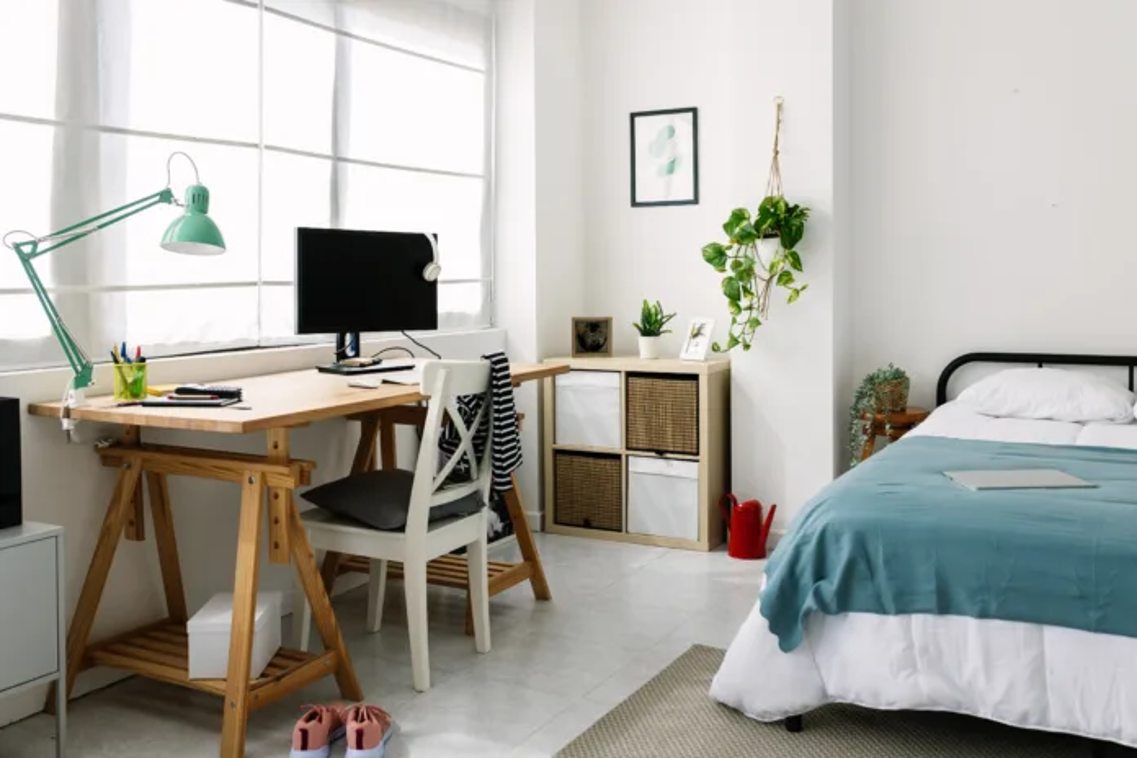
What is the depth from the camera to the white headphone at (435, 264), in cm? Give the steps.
Opposite edges: (436, 234), (430, 281)
Actual size across the line of sight: about 16.6 cm
Size in pixels = sqrt((436 - 430)^2 + (281 - 234)^2) = 47 px
Focal length: about 1100 px
Distance from the camera = focal length * actual size / size in pixels = 1100 * 16.6 / 47 = 388.5 cm
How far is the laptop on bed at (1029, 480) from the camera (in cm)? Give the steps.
Opposite edges: (952, 481), (1084, 479)
Actual size across the line of sight: about 34.2 cm
Size in pixels = sqrt((1084 - 952)^2 + (481 - 479)^2) = 132 px
Distance from the camera = focal length * actual size / size in pixels = 1100 * 34.2 / 132 = 285.0 cm
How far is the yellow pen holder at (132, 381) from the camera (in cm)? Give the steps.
Opposite edges: (129, 362), (129, 400)
Actual size across the line of sight: about 9.9 cm
Size in pixels = 400 - 362 = 38 px
Distance from the camera = focal length * actual size / size in pixels = 1100 * 9.9 / 38 = 286.6 cm
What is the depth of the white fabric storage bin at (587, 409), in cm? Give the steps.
Opposite edges: (587, 371), (587, 446)
Actual size across the line of sight: about 32.8 cm
Size in pixels = 446 - 371 = 75 px
Distance from the camera = focal length * actual size / size in pixels = 1100 * 32.8 / 75 = 481.1 cm
